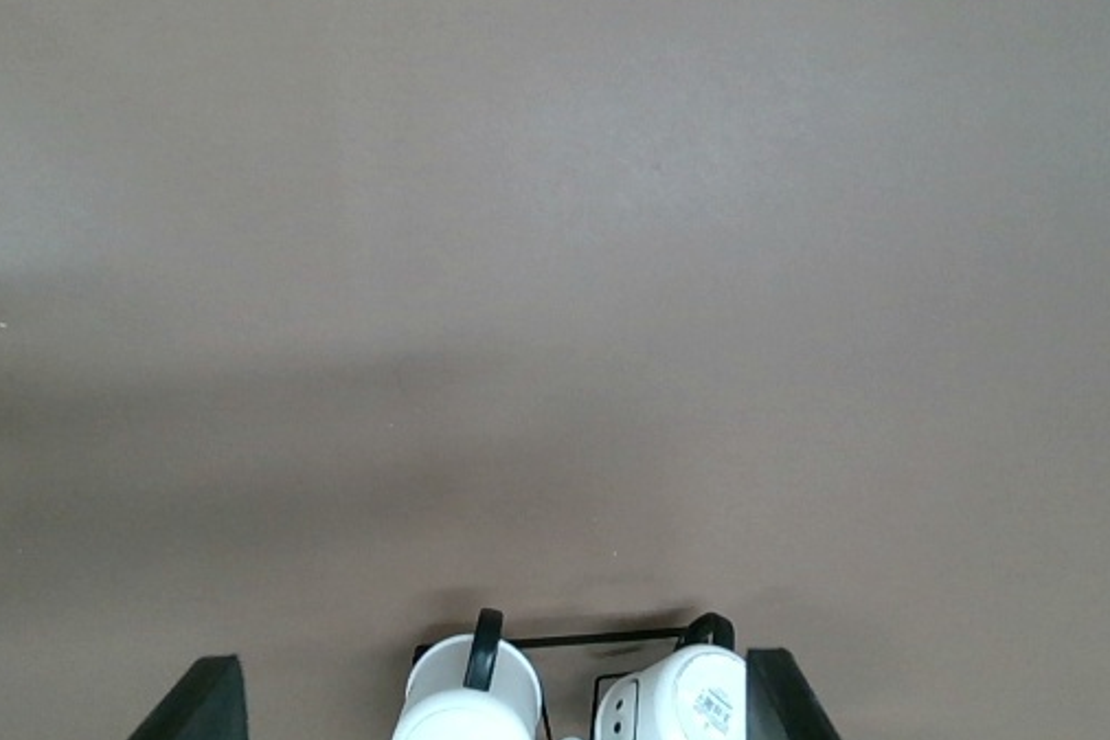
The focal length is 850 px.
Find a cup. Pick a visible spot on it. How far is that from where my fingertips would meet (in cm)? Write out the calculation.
Where the fingertips would meet: pixel (498, 666), depth ~ 16.4 cm
Cup: pixel (463, 738), depth ~ 51.2 cm
Forward = object depth - fingertip depth = 51.2 - 16.4 = 34.8 cm
Right of the fingertips ~ -4.4 cm
Down from the fingertips ~ 17.2 cm
Distance = sqrt(forward**2 + right**2 + down**2) = sqrt(34.8**2 + (-4.4)**2 + 17.2**2) = 39.1 cm
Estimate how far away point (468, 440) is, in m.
0.63
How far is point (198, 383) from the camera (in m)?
0.62
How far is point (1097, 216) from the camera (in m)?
0.61
